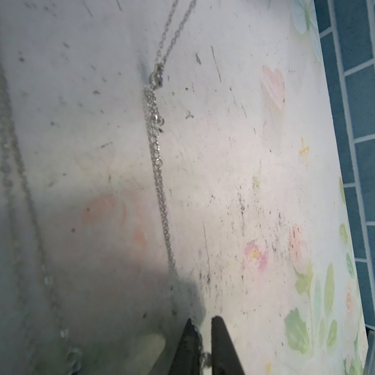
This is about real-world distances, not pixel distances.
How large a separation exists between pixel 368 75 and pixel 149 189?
345 millimetres

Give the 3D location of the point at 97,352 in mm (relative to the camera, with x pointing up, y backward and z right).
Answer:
(-51, -69, -30)

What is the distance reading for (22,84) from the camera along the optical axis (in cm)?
6.7

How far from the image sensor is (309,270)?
0.180m

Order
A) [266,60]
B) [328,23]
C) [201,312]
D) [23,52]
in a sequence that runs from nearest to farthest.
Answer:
[23,52] → [201,312] → [266,60] → [328,23]

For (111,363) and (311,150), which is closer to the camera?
(111,363)

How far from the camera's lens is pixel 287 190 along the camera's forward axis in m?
0.166

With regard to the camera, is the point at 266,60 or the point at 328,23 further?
the point at 328,23

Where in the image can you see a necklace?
(160, 181)

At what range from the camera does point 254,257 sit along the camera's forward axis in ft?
0.424

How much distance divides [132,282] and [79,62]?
0.075 m

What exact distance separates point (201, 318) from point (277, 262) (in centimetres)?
7.7

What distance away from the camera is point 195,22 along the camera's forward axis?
0.381 feet

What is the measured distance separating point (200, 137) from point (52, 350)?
95 mm

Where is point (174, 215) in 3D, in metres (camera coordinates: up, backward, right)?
(-0.012, -0.095, -0.005)

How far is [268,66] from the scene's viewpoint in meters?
0.164

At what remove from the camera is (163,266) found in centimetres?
8.8

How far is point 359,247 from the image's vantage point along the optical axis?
0.320 meters
